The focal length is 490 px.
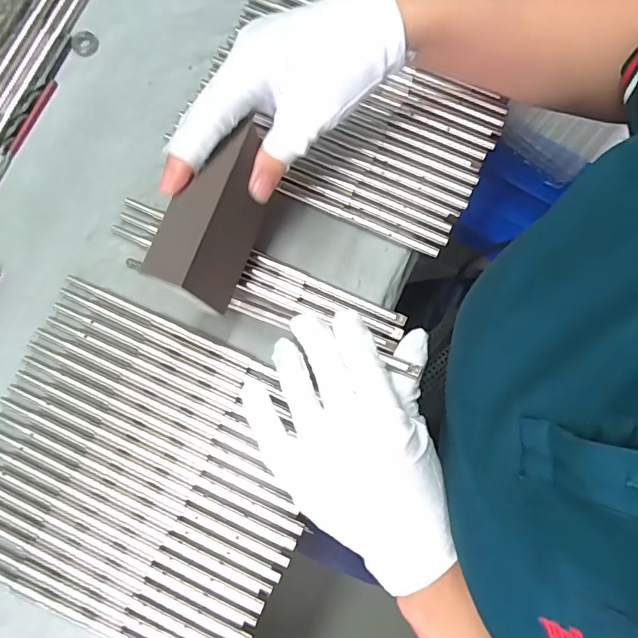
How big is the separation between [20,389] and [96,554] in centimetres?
11.9

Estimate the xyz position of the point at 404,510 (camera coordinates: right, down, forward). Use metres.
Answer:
(0.045, 0.101, 0.256)

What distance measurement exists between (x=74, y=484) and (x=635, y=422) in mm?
307

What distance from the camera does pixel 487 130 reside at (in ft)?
1.140

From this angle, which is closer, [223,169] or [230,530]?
[223,169]

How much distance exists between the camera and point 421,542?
25.5 centimetres

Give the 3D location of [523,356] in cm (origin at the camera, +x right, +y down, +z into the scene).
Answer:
(8.9, 1.6, 21.2)

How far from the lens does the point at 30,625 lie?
0.298 metres

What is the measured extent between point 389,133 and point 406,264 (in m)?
0.097

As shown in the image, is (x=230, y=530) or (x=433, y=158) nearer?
(x=230, y=530)

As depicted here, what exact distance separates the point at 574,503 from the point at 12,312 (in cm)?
35.1

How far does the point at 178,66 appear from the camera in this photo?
14.67 inches

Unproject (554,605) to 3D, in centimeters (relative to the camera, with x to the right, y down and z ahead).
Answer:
(8.7, 10.6, 18.1)

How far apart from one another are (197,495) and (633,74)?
35.1 cm

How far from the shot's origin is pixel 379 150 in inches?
13.68

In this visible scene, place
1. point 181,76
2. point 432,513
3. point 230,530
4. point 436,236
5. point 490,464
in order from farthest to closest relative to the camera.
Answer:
point 181,76, point 436,236, point 230,530, point 432,513, point 490,464

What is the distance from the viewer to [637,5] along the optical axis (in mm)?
271

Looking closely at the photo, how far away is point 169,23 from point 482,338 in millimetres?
343

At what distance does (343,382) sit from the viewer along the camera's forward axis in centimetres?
27.3

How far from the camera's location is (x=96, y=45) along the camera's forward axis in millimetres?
379

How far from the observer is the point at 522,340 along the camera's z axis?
213mm

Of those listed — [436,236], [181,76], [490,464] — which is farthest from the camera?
[181,76]
